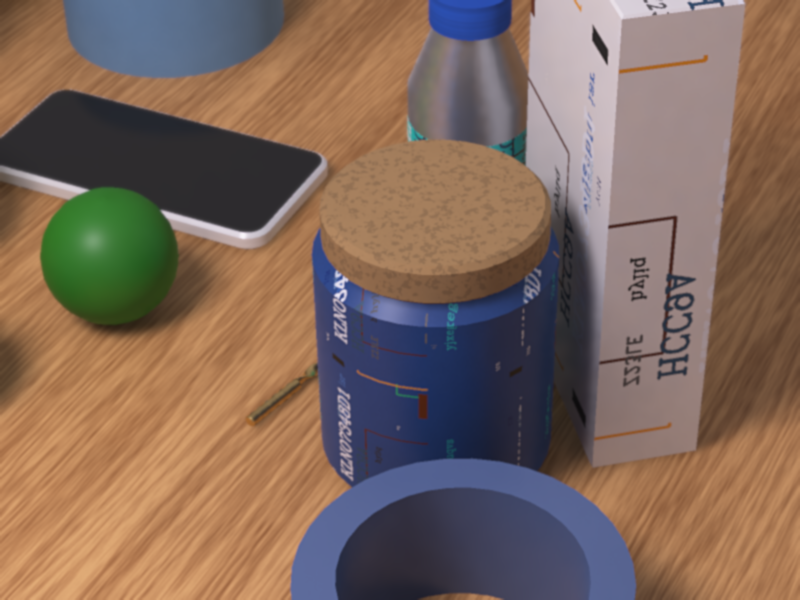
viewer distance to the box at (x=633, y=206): 59.6cm
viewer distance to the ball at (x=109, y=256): 69.7cm
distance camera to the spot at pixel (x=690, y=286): 62.2cm
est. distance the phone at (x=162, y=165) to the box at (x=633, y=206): 27.4cm
